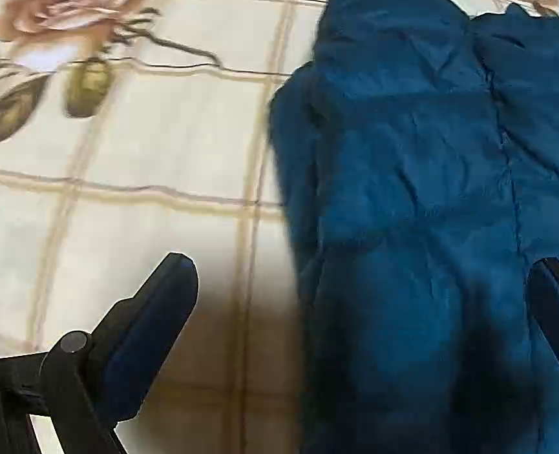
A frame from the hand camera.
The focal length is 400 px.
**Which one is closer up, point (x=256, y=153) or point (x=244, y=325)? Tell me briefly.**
Going with point (x=244, y=325).

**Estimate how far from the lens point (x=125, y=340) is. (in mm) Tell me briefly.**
Looks like 80 mm.

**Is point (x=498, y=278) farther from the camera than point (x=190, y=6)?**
No.

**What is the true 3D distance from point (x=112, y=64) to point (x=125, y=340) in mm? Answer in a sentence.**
I'd say 226 mm.

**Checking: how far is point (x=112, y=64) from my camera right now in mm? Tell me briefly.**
Roughly 243 mm from the viewpoint.

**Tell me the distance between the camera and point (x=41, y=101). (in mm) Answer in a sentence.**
That's 227 mm.

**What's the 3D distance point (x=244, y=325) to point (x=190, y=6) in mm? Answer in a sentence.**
The distance is about 240 mm.

